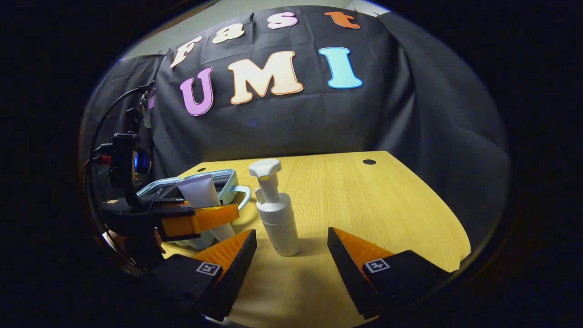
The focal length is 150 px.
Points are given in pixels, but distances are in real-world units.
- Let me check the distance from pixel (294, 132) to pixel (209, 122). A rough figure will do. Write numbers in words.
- Fifty centimetres
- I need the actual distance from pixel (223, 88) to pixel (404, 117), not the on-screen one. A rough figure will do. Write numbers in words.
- Ninety-seven centimetres
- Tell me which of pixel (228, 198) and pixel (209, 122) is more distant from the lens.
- Pixel (209, 122)
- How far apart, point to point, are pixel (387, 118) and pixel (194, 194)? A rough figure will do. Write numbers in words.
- Seventy-nine centimetres
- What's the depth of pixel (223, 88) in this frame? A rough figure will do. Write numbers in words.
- Sixty-two centimetres
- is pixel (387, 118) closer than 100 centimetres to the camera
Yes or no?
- Yes
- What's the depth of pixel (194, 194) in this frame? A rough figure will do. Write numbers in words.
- Eighteen centimetres
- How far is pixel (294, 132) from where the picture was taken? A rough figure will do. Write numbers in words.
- Sixty-eight centimetres
